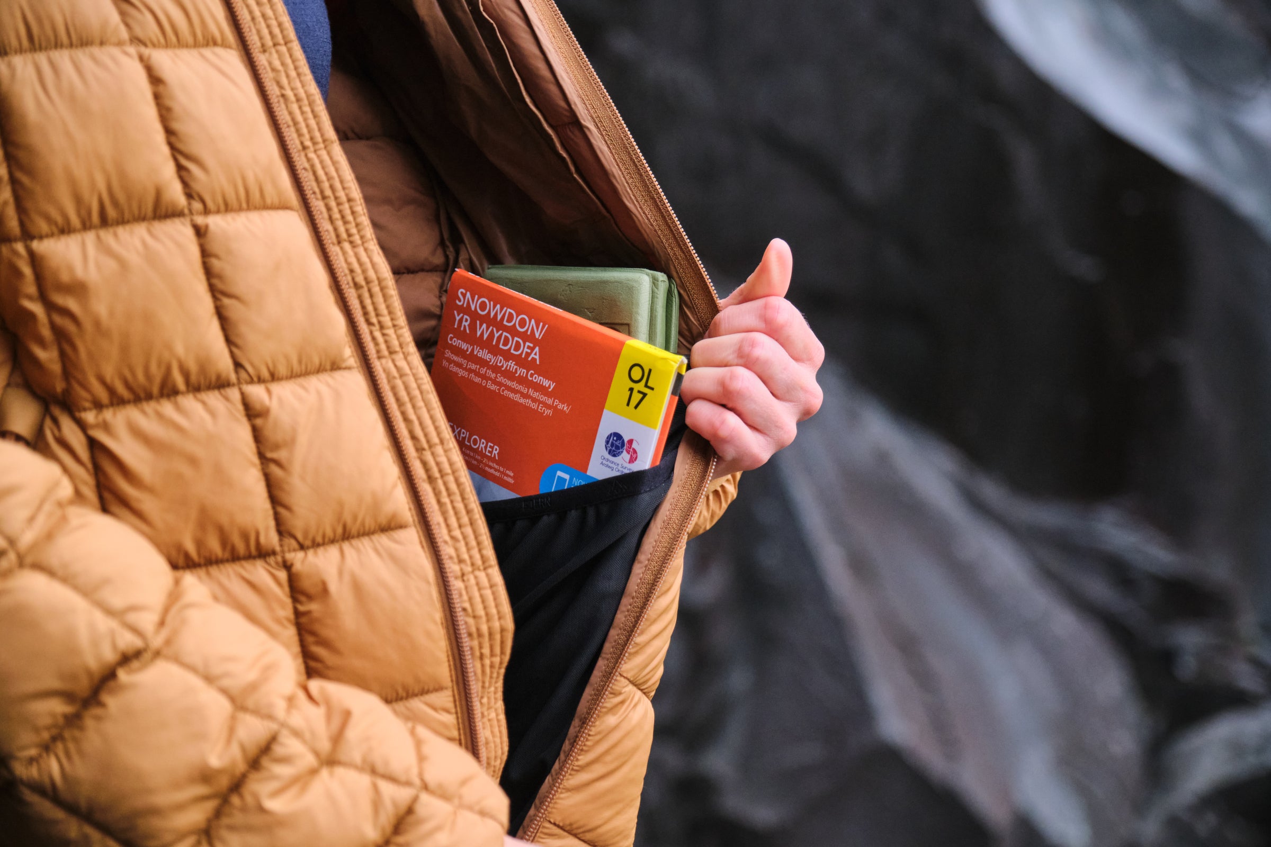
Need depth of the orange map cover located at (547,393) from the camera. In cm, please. approx. 50.4 centimetres
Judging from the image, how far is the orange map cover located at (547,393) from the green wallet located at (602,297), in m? approx. 0.061 metres
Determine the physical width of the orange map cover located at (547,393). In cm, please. approx. 13.0 centimetres
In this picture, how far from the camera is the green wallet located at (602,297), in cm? approx. 51.6 centimetres
